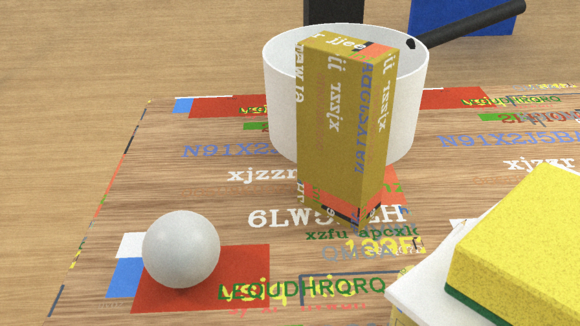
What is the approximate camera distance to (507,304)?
0.223m

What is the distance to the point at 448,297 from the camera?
0.819 feet

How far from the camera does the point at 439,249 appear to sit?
0.280 metres

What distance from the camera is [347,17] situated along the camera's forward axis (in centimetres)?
178.3

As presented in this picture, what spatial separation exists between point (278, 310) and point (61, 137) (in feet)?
6.496

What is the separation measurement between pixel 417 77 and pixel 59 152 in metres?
1.843

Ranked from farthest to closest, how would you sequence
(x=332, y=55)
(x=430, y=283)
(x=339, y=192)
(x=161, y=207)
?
1. (x=161, y=207)
2. (x=339, y=192)
3. (x=332, y=55)
4. (x=430, y=283)

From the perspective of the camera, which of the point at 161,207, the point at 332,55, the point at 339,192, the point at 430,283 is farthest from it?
the point at 161,207

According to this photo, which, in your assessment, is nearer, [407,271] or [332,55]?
[407,271]

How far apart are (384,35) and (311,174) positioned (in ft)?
0.872

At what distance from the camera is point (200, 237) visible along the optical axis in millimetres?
373

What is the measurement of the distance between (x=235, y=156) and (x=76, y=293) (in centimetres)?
24.4

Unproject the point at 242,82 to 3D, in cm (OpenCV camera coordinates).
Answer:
(-26.2, -44.5, 249.3)

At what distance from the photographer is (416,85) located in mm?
507

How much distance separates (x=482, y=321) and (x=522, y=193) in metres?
0.080

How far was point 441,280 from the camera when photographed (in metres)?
0.260

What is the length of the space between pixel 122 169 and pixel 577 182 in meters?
0.470

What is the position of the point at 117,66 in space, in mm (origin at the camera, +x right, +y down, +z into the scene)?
(-1036, -581, 2716)

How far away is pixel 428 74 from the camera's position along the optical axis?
8.286 ft

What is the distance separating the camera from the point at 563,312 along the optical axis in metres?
0.201

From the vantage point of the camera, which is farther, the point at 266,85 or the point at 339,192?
the point at 266,85

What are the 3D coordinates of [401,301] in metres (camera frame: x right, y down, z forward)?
(0.062, 0.076, 0.249)
